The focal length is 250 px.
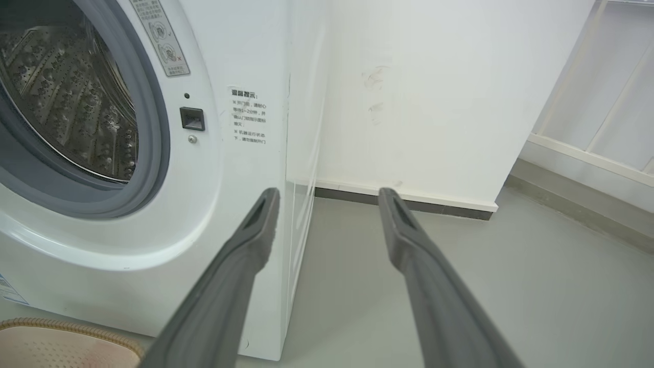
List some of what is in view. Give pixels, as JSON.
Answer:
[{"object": "dark skirting", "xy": [409, 203]}]

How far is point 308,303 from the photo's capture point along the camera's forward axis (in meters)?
0.610

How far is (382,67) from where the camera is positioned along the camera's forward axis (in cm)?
74.1

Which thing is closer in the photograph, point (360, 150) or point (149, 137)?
point (149, 137)

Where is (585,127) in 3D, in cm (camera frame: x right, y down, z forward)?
(118.8, -24.6, 110.1)

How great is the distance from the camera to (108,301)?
0.416 metres

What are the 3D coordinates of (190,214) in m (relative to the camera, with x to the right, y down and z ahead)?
(-0.169, 0.042, 0.314)

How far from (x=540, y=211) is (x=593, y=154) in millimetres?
402

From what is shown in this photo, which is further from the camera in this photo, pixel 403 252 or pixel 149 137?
pixel 149 137

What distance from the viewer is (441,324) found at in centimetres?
6.1

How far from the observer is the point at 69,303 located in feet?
1.447

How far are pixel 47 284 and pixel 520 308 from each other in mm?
1044

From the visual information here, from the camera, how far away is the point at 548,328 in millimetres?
607

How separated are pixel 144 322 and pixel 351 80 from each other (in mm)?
765

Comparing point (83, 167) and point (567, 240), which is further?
point (567, 240)

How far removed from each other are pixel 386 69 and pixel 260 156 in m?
0.634

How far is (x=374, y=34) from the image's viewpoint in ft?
2.290

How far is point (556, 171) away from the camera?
1267 mm
